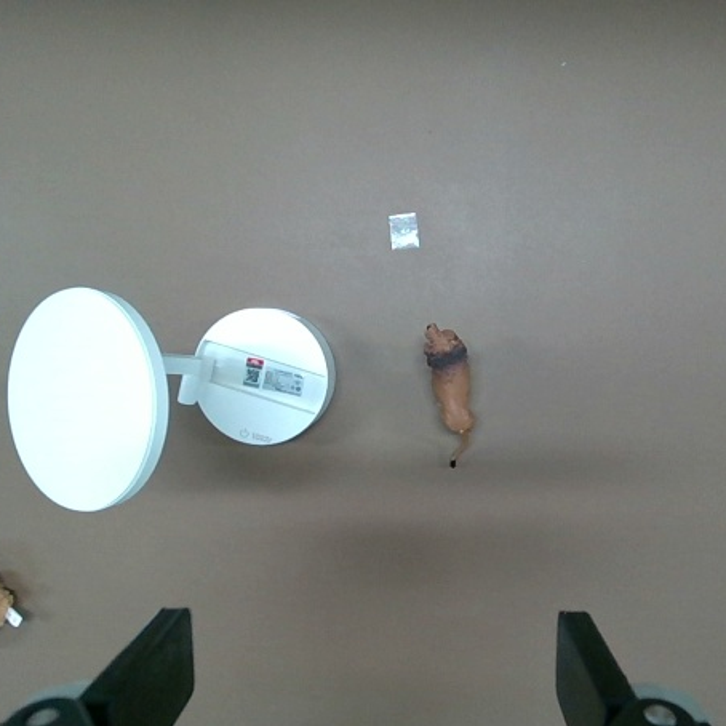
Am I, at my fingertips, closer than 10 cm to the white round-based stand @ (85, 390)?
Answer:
No
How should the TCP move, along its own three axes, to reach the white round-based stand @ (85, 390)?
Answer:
Left 16.2 cm, up 4.8 cm and forward 16.1 cm
